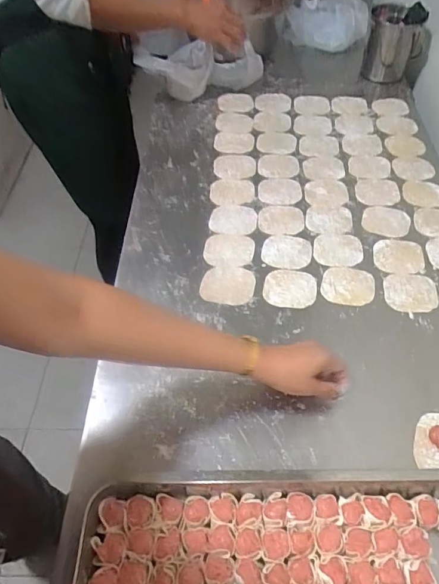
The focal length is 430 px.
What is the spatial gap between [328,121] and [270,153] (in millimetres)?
173

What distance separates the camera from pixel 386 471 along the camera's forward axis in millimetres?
453

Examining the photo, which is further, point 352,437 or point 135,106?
point 135,106

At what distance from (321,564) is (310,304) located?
13.92 inches

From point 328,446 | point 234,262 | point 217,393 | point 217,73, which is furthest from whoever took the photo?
point 217,73

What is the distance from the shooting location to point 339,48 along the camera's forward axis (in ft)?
3.934

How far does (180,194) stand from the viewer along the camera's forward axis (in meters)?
0.840

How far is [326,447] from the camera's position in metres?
0.518

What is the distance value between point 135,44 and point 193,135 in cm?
22.6

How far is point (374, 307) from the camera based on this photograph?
2.144 feet

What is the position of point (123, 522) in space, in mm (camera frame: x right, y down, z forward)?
(-100, 241, 445)

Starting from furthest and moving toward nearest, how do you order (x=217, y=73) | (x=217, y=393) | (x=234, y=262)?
1. (x=217, y=73)
2. (x=234, y=262)
3. (x=217, y=393)

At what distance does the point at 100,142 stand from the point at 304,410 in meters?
0.895

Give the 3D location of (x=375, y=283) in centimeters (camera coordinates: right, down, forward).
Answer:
(25.1, -1.3, 68.7)

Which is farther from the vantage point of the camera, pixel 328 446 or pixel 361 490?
pixel 328 446

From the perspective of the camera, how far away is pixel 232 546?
431mm

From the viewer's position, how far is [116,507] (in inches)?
17.91

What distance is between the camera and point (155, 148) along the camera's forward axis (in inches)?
37.19

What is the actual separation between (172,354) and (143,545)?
19.7 cm

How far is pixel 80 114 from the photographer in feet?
3.588

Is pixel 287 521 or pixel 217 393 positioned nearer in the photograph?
pixel 287 521

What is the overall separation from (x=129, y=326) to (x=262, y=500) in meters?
0.244

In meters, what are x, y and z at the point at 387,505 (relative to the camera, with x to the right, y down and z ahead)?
(0.182, 0.231, 0.448)
